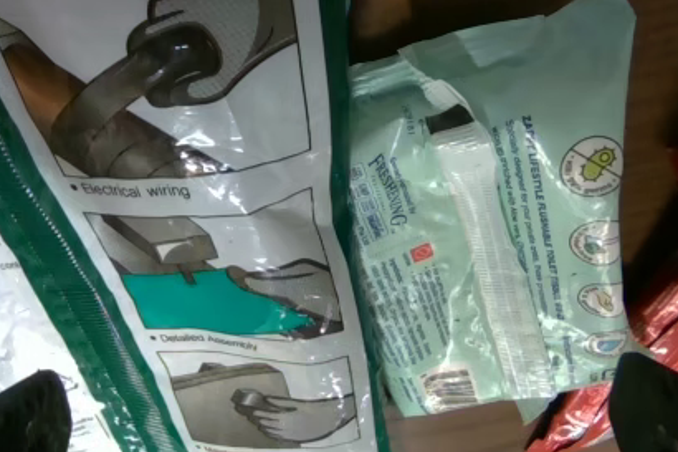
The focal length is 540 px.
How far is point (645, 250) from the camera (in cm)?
17.1
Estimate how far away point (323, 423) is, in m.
0.150
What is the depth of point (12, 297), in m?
0.132
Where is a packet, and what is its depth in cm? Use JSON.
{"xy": [488, 149], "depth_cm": 11.2}
